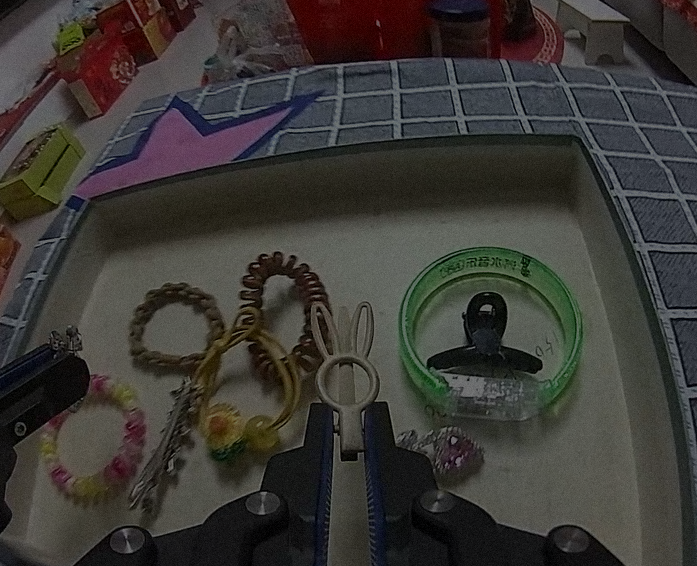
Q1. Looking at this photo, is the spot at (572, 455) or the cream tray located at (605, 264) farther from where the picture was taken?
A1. the cream tray located at (605, 264)

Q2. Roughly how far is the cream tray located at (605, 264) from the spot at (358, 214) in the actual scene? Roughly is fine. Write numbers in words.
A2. twelve centimetres

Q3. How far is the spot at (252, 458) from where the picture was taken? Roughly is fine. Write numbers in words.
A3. sixteen centimetres

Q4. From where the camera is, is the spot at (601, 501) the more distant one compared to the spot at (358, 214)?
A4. no

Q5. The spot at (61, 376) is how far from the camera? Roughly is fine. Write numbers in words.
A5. thirteen centimetres

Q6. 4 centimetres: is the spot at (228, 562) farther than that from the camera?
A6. yes

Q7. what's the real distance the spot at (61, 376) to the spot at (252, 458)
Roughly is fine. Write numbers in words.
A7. eight centimetres

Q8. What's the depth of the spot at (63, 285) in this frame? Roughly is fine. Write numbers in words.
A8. twenty-two centimetres

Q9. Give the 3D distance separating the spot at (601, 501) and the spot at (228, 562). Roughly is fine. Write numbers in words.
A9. fourteen centimetres

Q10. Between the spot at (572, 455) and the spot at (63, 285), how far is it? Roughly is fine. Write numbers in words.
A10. twenty-seven centimetres

